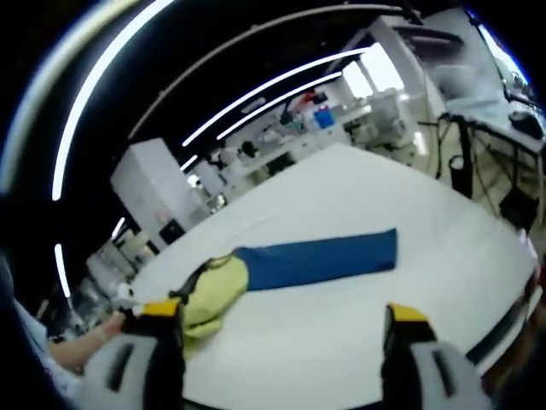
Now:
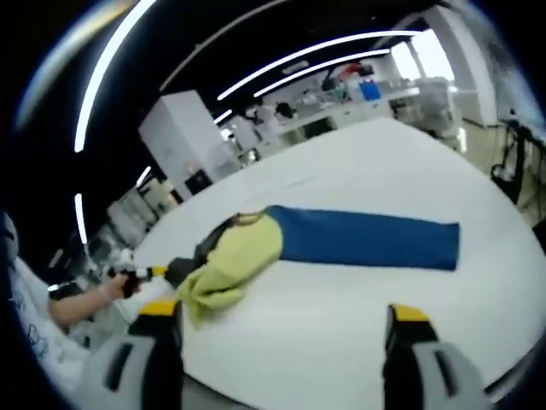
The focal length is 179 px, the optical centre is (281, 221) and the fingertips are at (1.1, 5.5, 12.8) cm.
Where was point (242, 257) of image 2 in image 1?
[217, 294]
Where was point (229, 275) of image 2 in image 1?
[207, 310]
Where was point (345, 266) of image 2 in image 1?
[302, 287]
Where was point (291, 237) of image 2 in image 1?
[255, 272]
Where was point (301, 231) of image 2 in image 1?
[264, 265]
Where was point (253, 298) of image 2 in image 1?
[230, 327]
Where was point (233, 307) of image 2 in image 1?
[214, 336]
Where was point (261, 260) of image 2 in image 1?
[232, 294]
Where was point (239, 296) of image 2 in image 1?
[218, 327]
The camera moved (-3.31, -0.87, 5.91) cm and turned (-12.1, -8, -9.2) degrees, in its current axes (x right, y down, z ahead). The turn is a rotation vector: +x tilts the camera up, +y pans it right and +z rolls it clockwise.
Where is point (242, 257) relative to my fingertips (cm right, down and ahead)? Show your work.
Match in image 1: (217, 294)
Lens distortion: too large to triangulate
Estimated depth ≈ 37.8 cm
Right of the camera ≈ -8.4 cm
Down from the camera ≈ 7.9 cm
From the fingertips = (right, down, depth) − fingertips = (-8.4, 7.9, 37.8) − (1.1, 5.5, 12.8) = (-9.5, 2.4, 25.0) cm
Between the fingers? no
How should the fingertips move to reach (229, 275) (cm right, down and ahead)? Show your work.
Match in image 1: (207, 310)
Lens distortion: too large to triangulate
Estimated depth ≈ 30.9 cm
Right of the camera ≈ -9.7 cm
Down from the camera ≈ 10.0 cm
From the fingertips = (right, down, depth) − fingertips = (-9.7, 10.0, 30.9) − (1.1, 5.5, 12.8) = (-10.8, 4.5, 18.1) cm
Between the fingers? no
